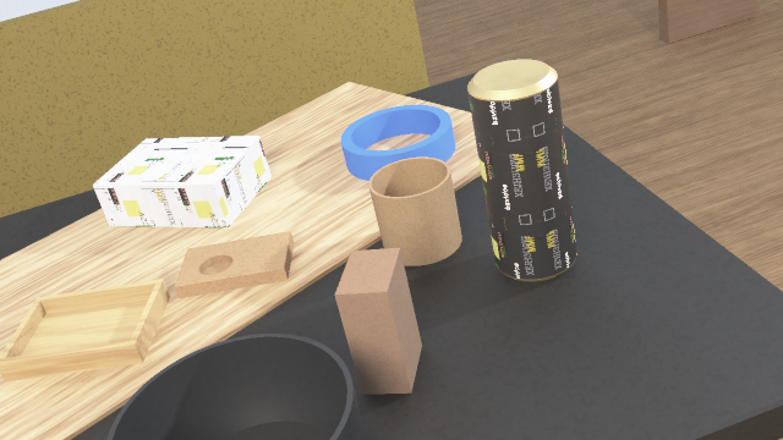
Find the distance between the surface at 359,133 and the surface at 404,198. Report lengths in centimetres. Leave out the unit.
20
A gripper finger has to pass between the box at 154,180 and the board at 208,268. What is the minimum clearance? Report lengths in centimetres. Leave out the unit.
4
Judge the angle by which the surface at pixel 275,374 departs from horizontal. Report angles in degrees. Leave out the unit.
82
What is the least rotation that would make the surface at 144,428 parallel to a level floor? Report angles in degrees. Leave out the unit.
85
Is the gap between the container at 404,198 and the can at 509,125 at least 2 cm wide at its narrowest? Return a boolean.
true
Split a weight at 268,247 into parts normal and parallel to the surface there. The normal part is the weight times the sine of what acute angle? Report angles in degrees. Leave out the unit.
90
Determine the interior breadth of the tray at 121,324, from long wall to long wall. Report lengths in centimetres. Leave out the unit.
6
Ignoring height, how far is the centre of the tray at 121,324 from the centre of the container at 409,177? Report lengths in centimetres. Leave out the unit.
24
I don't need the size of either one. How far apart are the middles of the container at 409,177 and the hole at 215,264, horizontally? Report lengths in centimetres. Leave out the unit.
15
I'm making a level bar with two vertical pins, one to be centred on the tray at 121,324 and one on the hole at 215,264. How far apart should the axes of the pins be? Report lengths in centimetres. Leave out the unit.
10
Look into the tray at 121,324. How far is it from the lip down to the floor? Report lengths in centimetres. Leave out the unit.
1
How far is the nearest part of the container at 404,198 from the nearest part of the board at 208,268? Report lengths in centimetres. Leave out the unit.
7
